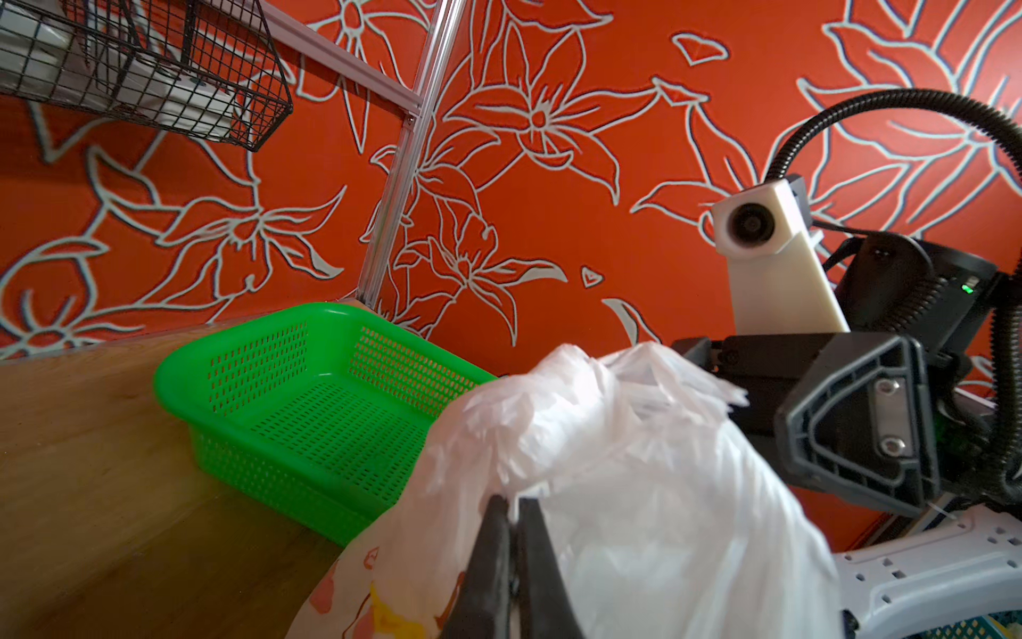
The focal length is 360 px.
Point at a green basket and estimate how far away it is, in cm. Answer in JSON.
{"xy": [310, 395], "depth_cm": 47.0}
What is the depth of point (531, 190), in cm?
66.6
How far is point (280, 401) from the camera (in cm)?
44.1
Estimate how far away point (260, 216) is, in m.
0.532
